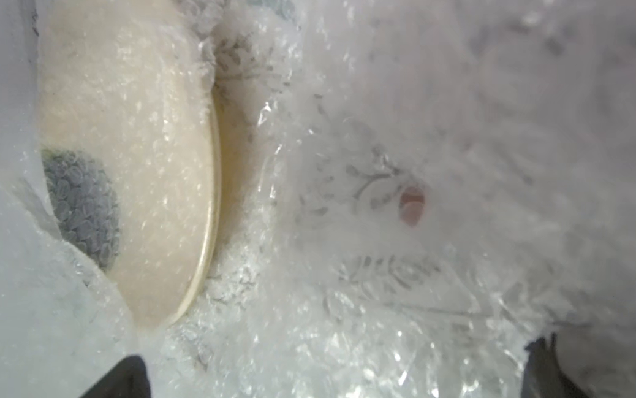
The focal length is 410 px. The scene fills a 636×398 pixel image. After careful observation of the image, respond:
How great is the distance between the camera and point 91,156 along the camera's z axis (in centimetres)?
22.5

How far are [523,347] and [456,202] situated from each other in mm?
37

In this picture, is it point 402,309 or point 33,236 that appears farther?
point 33,236

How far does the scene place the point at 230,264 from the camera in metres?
0.173

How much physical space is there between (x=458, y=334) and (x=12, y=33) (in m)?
0.339

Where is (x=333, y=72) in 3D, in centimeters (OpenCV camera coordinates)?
(0.5, -3.7, 12.3)

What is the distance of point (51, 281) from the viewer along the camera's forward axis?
0.312 metres

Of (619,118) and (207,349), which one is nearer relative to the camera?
(619,118)

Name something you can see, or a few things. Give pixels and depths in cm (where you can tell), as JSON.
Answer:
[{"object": "film", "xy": [390, 396]}, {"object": "plate", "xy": [135, 145], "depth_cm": 19.5}]

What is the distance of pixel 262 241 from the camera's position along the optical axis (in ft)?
0.520

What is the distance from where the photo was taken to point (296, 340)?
15.6 cm

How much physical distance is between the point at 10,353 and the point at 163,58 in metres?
0.369

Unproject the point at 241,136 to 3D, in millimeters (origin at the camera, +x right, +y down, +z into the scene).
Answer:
(-29, -23, 156)

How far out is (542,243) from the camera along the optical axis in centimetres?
9.6

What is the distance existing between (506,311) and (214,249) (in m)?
0.116

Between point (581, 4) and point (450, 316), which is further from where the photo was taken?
point (450, 316)

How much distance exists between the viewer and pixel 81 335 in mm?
289

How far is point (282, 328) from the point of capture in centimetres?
16.0
